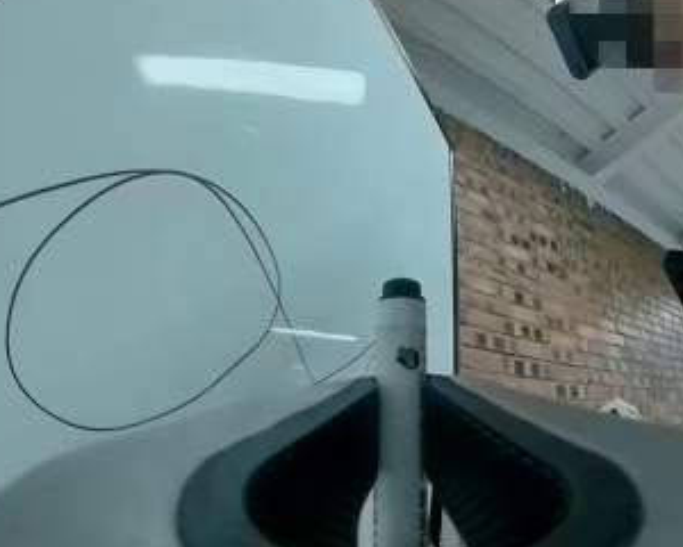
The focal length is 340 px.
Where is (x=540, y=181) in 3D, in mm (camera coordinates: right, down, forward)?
(1025, -463, 1536)

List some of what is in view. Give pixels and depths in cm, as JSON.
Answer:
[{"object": "upright white marker", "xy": [397, 415], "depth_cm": 11.0}]

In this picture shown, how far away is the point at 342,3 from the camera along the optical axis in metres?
0.33

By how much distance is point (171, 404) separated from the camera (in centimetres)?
14.9

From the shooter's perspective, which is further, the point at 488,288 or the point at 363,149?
the point at 488,288

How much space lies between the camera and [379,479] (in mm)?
110

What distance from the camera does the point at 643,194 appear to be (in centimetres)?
181.4

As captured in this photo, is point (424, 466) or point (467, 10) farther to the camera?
point (467, 10)

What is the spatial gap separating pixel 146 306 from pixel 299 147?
15.5 centimetres

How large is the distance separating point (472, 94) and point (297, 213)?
1848 mm

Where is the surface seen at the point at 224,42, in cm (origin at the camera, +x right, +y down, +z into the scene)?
(-8.1, -14.4, 19.0)

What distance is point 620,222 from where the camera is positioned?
5.879 ft

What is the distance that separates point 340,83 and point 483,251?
40.55 inches

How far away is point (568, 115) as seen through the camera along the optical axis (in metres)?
1.57

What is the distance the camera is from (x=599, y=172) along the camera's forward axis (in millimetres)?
1679

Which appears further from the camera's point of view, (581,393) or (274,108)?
(581,393)

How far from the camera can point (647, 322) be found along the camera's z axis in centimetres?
150.2

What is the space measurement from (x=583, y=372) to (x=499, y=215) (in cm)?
74.6
